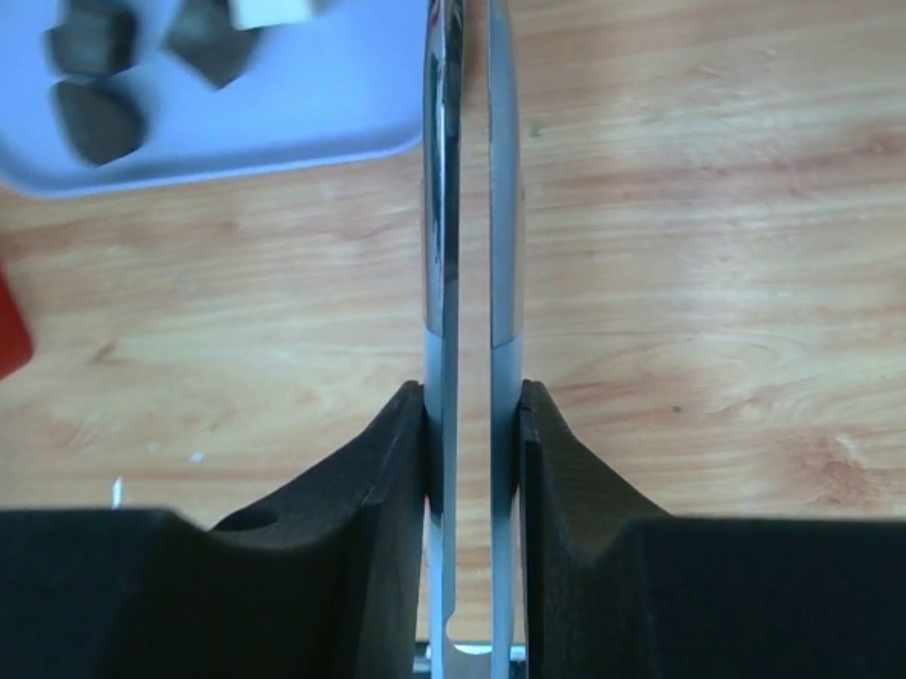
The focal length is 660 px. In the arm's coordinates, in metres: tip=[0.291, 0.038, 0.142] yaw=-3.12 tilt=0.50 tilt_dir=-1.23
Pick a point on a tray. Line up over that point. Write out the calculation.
Tray: pixel (321, 101)
Where the gripper would land: (542, 234)
Error right in the picture ≈ -0.087 m
Error up in the picture ≈ 0.052 m
Picture right, in the arm's axes = (cos(yaw), sin(yaw)) = (cos(-3.12), sin(-3.12)) = (-1.000, -0.022)
Picture up, in the arm's axes = (-sin(yaw), cos(yaw)) = (0.022, -1.000)
Move = error right × picture right + error up × picture up = -0.087 × (-1.000, -0.022) + 0.052 × (0.022, -1.000) = (0.088, -0.050) m
Goal = tip + move = (0.291, 0.038) + (0.088, -0.050) = (0.379, -0.012) m
Length of the move = √(0.088² + (-0.050)²) = 0.101 m
Lined up before the move (within 0.02 m)? 0.101 ≥ 0.02, so no
